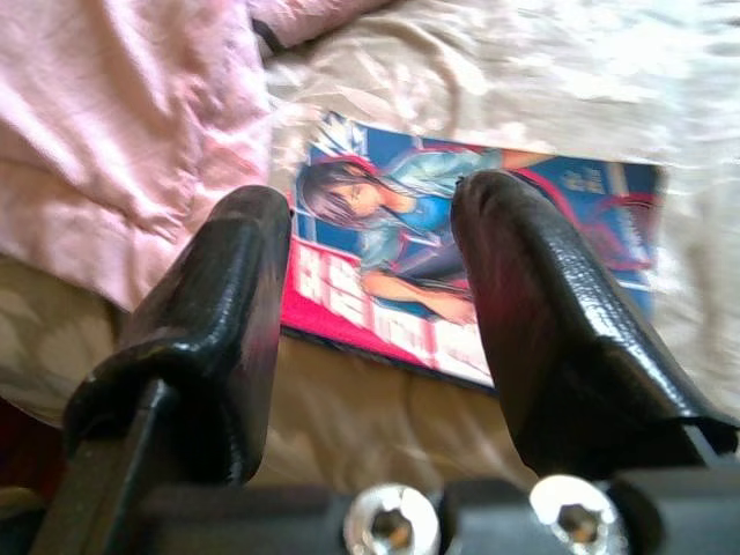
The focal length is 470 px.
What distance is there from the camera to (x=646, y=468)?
0.06 metres

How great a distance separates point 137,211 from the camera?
0.27m

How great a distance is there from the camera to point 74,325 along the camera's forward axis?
0.914ft

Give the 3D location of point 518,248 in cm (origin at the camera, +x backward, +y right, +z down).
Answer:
(-6.9, 2.3, -0.4)

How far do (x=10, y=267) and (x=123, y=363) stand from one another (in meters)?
0.29

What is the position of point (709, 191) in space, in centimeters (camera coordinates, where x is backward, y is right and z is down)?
(-28.0, 21.2, -5.1)

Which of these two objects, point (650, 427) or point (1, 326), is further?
point (1, 326)

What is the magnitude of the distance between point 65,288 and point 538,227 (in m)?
0.29

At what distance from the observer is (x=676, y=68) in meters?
0.34

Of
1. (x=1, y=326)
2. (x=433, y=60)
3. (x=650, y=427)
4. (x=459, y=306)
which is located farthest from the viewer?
(x=433, y=60)

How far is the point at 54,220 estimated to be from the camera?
10.55 inches

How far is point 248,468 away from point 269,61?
0.36 m

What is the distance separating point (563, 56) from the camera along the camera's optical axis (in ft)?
1.15

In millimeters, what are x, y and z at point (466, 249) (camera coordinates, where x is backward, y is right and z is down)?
(-99, 21, -5)

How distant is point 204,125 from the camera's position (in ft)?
0.94

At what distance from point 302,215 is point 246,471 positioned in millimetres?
214

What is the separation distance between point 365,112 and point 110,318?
0.707ft

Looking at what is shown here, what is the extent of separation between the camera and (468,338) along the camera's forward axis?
0.774 ft

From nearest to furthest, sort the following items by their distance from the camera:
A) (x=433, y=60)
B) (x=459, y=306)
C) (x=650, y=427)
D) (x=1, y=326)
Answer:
1. (x=650, y=427)
2. (x=459, y=306)
3. (x=1, y=326)
4. (x=433, y=60)

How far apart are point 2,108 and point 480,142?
11.76 inches

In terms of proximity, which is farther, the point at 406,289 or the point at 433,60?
the point at 433,60

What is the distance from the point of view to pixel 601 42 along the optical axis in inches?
14.05

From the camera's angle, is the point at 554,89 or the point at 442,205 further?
the point at 554,89
